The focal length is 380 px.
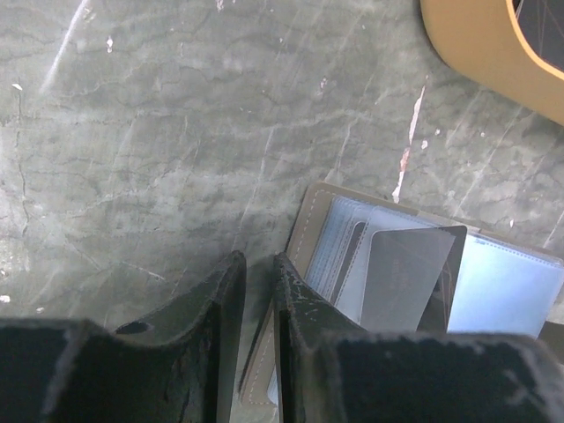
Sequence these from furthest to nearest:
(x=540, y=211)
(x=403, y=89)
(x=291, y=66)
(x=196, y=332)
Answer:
(x=540, y=211)
(x=403, y=89)
(x=291, y=66)
(x=196, y=332)

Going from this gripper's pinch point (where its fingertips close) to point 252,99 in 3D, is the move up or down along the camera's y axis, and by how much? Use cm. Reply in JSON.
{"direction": "up", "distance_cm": 5.9}

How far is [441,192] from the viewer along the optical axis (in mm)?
186

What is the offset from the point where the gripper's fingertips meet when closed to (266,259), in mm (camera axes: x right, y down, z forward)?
(4, 1, 8)

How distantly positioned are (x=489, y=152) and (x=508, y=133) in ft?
0.048

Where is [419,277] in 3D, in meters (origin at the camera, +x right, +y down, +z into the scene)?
(0.062, 0.030, 0.173)

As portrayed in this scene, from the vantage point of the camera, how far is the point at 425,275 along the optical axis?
0.569 feet

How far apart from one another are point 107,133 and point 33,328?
0.102m

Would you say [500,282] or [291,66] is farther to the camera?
[500,282]

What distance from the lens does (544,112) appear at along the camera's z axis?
0.178 metres

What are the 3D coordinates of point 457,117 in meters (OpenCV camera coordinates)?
(0.082, -0.044, 0.179)

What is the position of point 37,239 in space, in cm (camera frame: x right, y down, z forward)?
(-8.0, 0.9, 12.2)

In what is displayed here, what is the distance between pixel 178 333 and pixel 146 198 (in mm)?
73

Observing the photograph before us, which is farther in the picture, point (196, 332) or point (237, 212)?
point (237, 212)

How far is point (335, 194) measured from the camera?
16.1 centimetres

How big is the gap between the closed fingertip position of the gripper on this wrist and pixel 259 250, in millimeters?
6

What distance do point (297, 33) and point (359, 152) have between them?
0.054m

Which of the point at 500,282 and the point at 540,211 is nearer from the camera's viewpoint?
the point at 500,282

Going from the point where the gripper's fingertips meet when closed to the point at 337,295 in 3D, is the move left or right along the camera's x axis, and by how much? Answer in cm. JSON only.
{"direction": "right", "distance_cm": 3.3}

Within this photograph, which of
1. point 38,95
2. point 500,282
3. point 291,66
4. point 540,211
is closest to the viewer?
point 38,95

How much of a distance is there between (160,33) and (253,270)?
9.3cm

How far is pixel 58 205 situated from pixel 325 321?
0.095 meters

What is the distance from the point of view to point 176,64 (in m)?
0.126

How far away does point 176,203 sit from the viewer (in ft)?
0.450

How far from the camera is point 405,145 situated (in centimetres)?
17.1

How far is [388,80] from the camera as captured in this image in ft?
0.523

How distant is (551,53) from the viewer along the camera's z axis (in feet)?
0.504
